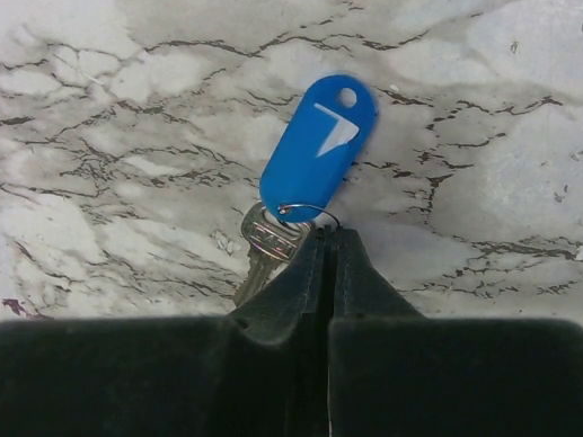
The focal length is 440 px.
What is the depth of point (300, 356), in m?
0.049
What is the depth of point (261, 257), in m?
0.160
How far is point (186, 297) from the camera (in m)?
0.176
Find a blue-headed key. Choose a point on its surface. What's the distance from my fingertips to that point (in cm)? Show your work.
Where the fingertips would meet: at (337, 239), depth ≈ 14.9 cm
Blue-headed key: at (330, 126), depth ≈ 13.1 cm
Forward = object depth - fingertip depth = 13.1 - 14.9 = -1.8 cm
Right of the fingertips ≈ -0.1 cm
Down from the fingertips ≈ -3.6 cm
Distance = √(forward² + right² + down²) = √((-1.8)² + (-0.1)² + (-3.6)²) = 4.0 cm
